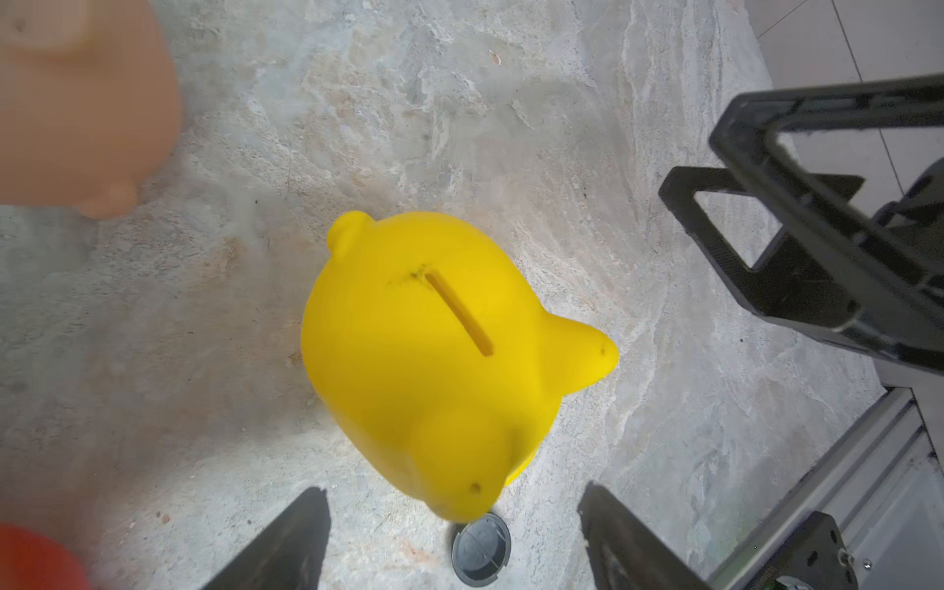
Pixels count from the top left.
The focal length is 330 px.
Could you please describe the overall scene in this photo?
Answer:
A yellow piggy bank sits on a grey, marble-patterned surface, with part of a peach-coloured object at the upper left and a bit of something red at the lower left. Two dark gripper fingers reach in from the bottom edge, and a black frame-like structure is on the right. A metal rail and some pale floor tiles show at the right side.
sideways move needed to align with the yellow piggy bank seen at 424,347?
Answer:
11 millimetres left.
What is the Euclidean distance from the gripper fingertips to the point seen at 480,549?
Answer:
Approx. 128 millimetres.
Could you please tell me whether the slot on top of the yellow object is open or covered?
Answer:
The slot is open.
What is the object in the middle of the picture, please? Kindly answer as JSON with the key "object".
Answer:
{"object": "yellow piggy bank"}
